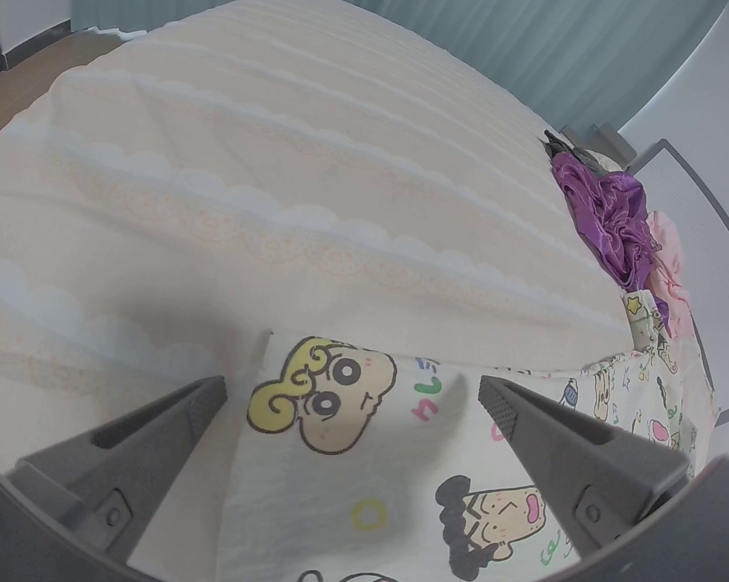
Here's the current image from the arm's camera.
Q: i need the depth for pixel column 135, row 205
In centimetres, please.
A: ~8.8 centimetres
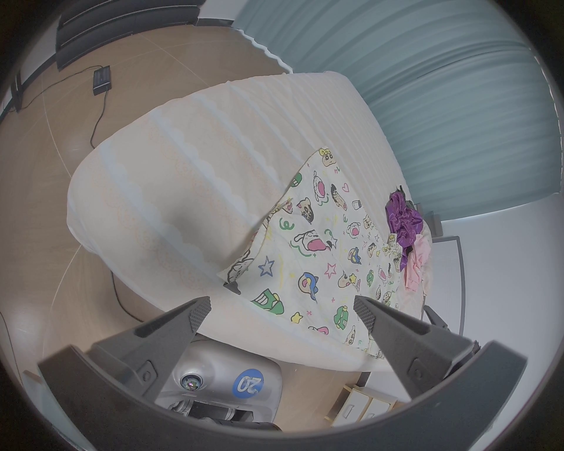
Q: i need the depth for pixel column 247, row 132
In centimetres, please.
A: ~20.8 centimetres
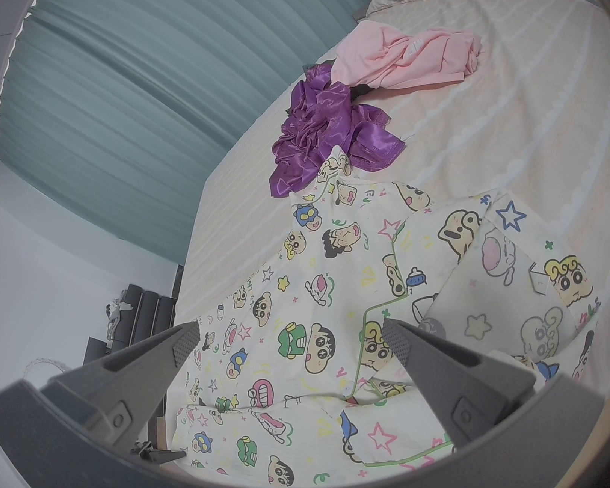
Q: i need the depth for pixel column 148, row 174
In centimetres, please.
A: ~129.1 centimetres
